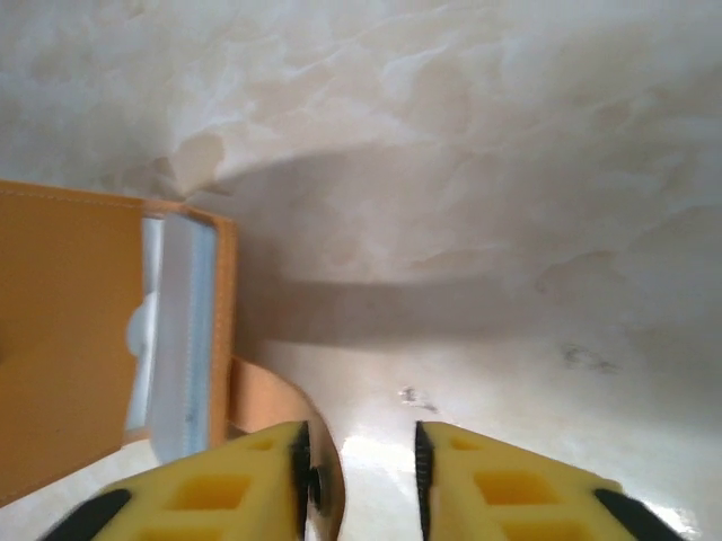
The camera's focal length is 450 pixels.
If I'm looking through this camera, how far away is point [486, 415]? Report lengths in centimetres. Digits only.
13.7

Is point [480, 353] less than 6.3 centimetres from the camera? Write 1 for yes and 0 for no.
0

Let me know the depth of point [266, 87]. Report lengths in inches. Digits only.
6.5

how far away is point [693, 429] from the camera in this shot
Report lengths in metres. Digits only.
0.115

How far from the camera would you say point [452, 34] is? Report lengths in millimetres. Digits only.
136

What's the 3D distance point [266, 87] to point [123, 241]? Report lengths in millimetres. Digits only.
77

